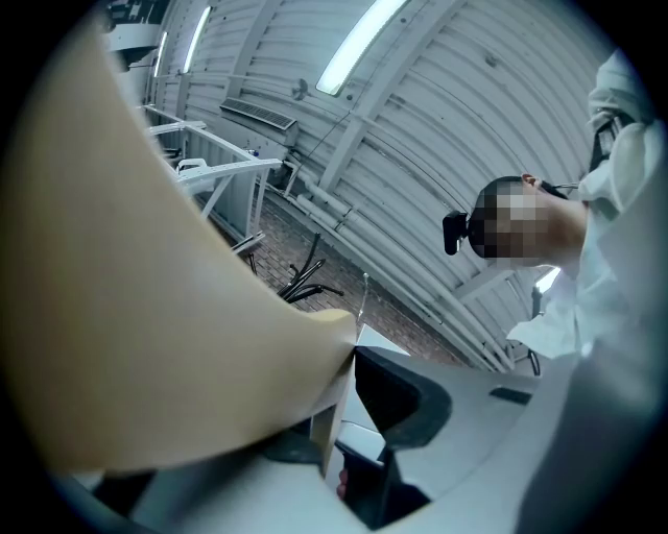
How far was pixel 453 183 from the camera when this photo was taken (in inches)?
45.41

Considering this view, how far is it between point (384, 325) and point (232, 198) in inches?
63.83

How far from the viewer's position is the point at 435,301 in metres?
1.490

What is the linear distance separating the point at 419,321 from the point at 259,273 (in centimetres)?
167.7

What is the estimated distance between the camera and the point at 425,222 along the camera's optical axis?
57.71 inches

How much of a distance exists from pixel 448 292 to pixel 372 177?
1.392 meters

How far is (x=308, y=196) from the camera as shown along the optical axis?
1.614m

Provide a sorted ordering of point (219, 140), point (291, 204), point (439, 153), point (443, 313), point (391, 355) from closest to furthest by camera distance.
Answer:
point (391, 355) < point (219, 140) < point (439, 153) < point (443, 313) < point (291, 204)

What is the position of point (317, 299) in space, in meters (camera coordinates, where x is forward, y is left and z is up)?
(1.196, 0.140, -0.237)

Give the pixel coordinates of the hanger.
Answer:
(157,312)

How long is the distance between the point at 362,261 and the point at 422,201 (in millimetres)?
859

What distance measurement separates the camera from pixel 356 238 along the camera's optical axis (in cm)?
144.4

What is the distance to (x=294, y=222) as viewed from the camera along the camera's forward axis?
1648mm

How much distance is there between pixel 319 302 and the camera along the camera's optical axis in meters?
1.186

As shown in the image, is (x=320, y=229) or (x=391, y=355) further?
(x=320, y=229)

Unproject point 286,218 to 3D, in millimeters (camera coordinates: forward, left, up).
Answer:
(1637, 543, 559)

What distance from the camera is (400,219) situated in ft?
5.152

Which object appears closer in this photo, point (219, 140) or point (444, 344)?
point (219, 140)
